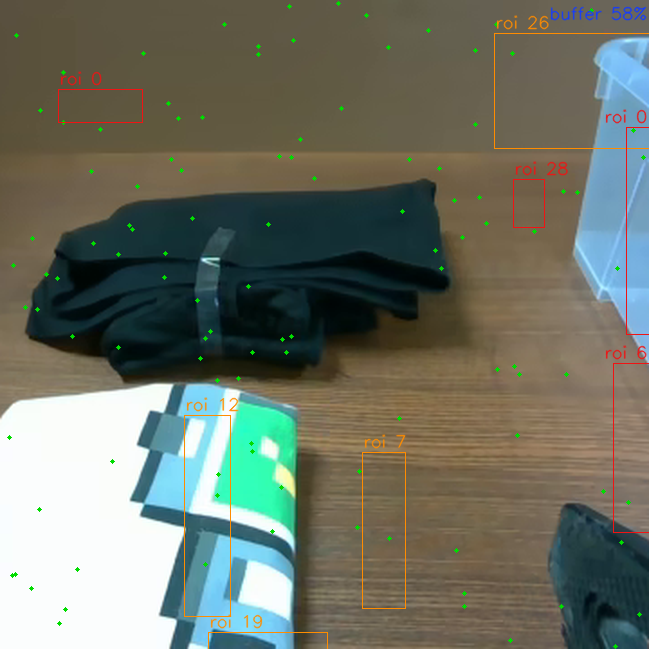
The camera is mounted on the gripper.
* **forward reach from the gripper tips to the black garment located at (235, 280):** 23.5cm
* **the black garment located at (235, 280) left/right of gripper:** left
